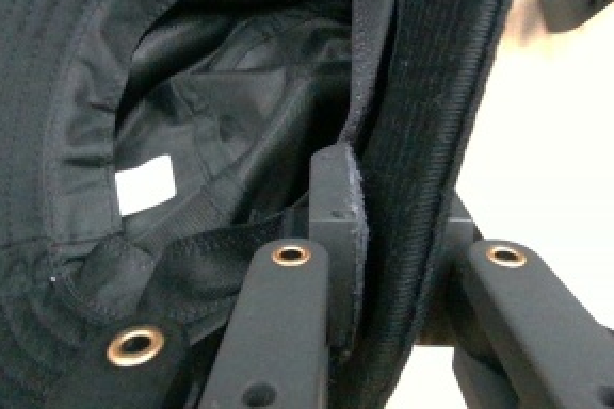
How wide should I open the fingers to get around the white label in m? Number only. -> 0.029
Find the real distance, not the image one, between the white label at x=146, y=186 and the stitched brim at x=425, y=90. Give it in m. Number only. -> 0.183
